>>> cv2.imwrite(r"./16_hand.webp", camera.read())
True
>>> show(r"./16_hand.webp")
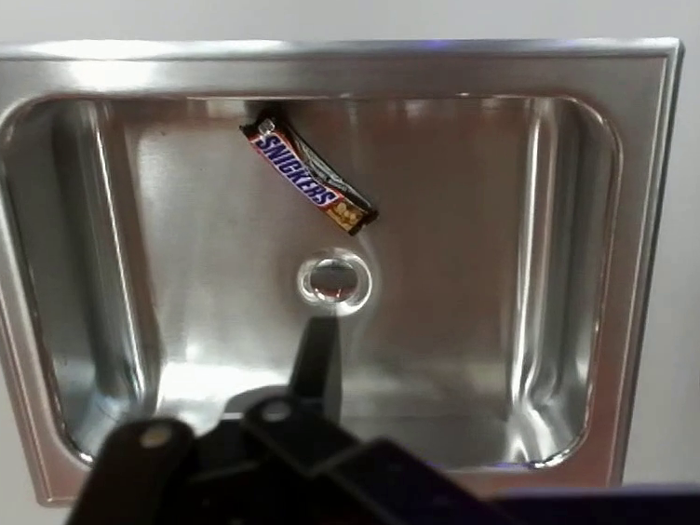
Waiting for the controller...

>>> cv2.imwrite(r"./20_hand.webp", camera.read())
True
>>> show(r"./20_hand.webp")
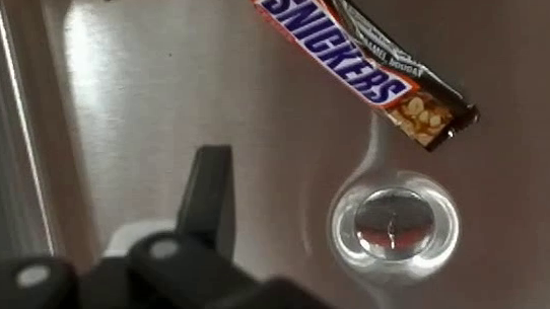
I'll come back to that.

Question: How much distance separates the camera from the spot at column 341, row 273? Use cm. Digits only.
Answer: 41.1

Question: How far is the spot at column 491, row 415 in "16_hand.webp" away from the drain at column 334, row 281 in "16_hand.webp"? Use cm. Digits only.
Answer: 19.3

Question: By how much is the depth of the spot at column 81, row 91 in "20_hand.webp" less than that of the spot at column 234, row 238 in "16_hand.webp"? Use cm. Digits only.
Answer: 22.3

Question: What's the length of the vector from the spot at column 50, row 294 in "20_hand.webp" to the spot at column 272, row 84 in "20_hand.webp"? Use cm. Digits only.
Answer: 27.0

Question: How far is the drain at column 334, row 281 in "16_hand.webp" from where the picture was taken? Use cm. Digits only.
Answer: 61.2

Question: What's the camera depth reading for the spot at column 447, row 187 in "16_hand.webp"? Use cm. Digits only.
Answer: 56.9

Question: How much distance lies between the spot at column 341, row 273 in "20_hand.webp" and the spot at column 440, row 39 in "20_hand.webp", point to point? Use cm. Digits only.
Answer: 14.1

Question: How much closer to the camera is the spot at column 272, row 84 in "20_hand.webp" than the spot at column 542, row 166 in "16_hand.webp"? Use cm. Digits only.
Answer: 17.3

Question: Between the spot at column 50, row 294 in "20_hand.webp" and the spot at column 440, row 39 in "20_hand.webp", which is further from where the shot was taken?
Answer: spot at column 440, row 39 in "20_hand.webp"

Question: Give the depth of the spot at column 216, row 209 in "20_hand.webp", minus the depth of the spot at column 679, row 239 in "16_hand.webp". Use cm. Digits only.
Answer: -33.9

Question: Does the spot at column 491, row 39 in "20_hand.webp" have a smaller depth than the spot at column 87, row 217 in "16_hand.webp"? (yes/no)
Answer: Yes.

